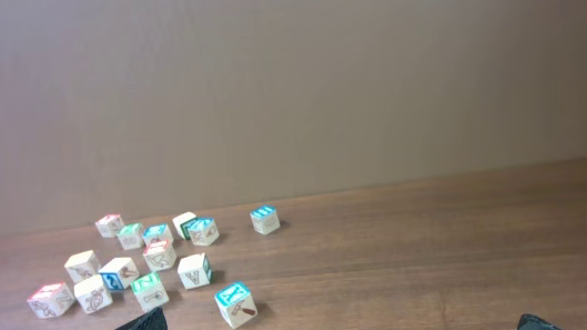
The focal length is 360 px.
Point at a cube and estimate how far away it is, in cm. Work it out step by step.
Pixel: (234, 299)
Endpoints: (227, 286), (244, 321)
Span in pixels = √((244 - 227)² + (321 - 286)²) = 39 px
Actual span ≈ 4.0 cm
Distance = focal length · actual span / span in pixels = 360 · 4.0 / 39 = 36.9 cm
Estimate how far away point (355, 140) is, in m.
0.601
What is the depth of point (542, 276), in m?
0.363
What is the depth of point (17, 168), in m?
0.645
